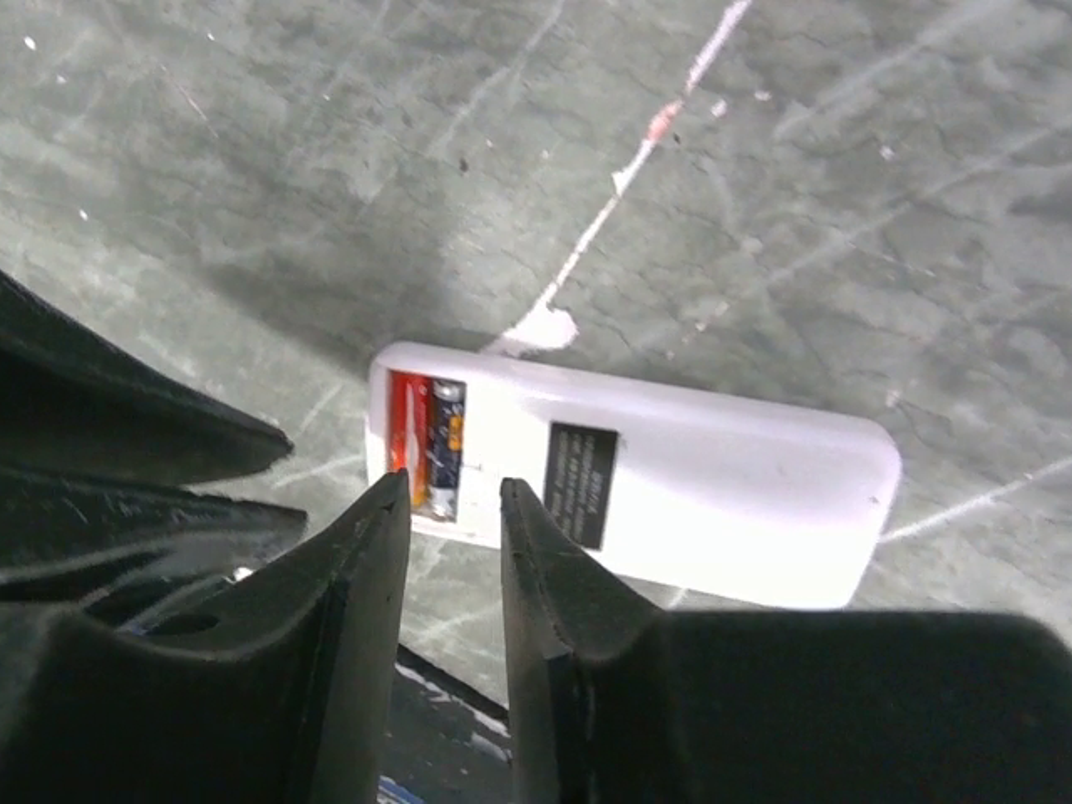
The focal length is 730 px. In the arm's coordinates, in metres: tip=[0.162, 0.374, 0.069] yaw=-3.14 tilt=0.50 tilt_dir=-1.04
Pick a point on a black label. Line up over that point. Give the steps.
Black label: pixel (583, 444)
Spot straight below the gripper: (500, 407)
Offset right in the image: about 0.022 m
Offset up in the image: about -0.007 m
Image right, in the arm's axes = (cos(yaw), sin(yaw)) = (cos(-3.14), sin(-3.14)) = (-1.000, -0.002)
Image up, in the arm's axes = (-sin(yaw), cos(yaw)) = (0.002, -1.000)
Move = offset right * image right + offset up * image up = 0.022 * (-1.000, -0.002) + (-0.007) * (0.002, -1.000) = (-0.022, 0.007) m
New position = tip + move = (0.162, 0.374) + (-0.022, 0.007) = (0.140, 0.381) m
Length of the move = sqrt((-0.022)^2 + 0.007^2) = 0.023 m
Lined up to begin with (within 0.02 m)? 0.023 >= 0.02, so no
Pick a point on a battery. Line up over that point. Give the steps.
Battery: pixel (449, 392)
Spot straight below the gripper: (500, 407)
Offset right in the image: about -0.014 m
Offset up in the image: about 0.002 m
Image right, in the arm's axes = (cos(yaw), sin(yaw)) = (cos(-3.14), sin(-3.14)) = (-1.000, -0.002)
Image up, in the arm's axes = (-sin(yaw), cos(yaw)) = (0.002, -1.000)
Move = offset right * image right + offset up * image up = -0.014 * (-1.000, -0.002) + 0.002 * (0.002, -1.000) = (0.014, -0.002) m
New position = tip + move = (0.162, 0.374) + (0.014, -0.002) = (0.176, 0.372) m
Length of the move = sqrt(0.014^2 + (-0.002)^2) = 0.014 m
Lined up to begin with (within 0.02 m)? 0.014 < 0.02, so yes
